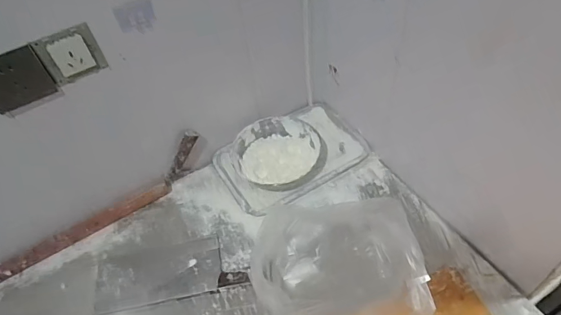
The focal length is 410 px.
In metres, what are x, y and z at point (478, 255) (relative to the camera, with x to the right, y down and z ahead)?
(0.340, 0.168, 0.695)

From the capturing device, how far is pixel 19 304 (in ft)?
2.172

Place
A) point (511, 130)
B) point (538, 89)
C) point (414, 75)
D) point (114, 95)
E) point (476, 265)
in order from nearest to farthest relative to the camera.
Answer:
point (538, 89)
point (511, 130)
point (414, 75)
point (476, 265)
point (114, 95)

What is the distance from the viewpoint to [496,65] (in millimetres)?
493

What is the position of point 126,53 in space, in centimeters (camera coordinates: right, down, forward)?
(-28.4, -19.3, 74.7)

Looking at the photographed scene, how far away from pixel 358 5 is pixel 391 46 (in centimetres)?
8.2

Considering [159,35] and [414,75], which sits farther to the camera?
[159,35]

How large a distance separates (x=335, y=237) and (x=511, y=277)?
29.3 centimetres

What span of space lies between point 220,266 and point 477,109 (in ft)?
1.571

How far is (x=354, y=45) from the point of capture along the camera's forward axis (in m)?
0.702

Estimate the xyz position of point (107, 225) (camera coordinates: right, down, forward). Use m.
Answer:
(-0.320, 0.126, 0.748)

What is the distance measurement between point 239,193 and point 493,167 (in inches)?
17.16

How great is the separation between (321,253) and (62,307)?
437 mm

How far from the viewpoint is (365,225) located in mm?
707

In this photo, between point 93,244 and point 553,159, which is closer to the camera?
point 553,159

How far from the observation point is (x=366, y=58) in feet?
2.287

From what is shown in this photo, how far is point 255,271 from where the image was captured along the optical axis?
0.603 meters

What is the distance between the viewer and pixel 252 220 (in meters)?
0.742

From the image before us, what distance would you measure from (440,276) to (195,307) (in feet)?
1.317

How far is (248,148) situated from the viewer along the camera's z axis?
0.805 m

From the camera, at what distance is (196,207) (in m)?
0.776

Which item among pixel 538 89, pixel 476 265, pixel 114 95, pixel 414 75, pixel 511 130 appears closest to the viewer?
pixel 538 89

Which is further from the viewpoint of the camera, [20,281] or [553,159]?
[20,281]
